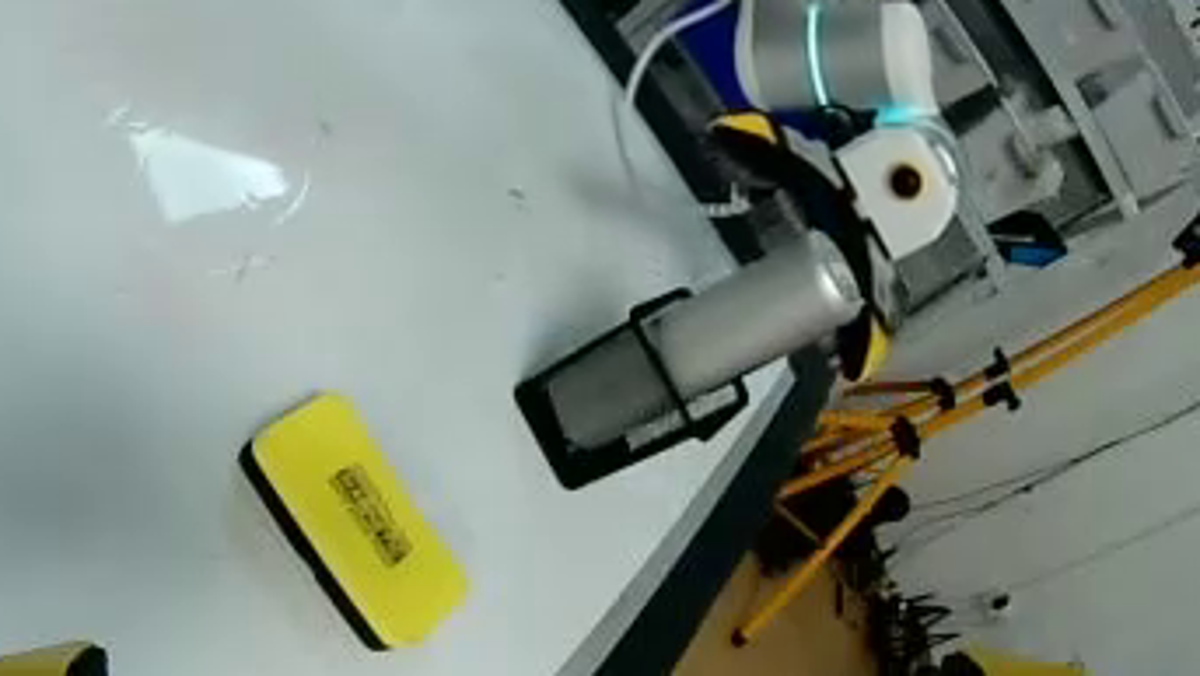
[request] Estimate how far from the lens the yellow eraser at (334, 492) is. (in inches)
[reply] approximately 11.6 in
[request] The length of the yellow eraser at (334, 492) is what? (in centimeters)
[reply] approximately 11.0 cm
